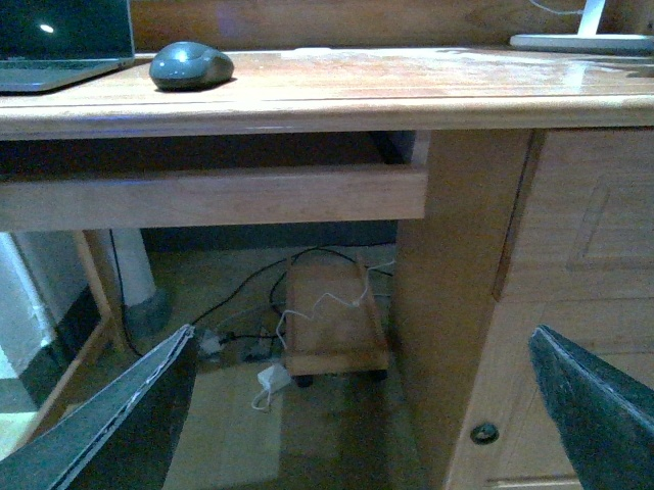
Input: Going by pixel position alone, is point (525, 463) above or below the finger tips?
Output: Below.
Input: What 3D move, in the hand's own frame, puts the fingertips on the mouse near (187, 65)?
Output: 13.2 centimeters left, 3.2 centimeters up and 31.3 centimeters forward.
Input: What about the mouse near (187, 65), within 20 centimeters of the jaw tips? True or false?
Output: False.
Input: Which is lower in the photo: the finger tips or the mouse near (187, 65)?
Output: The finger tips.
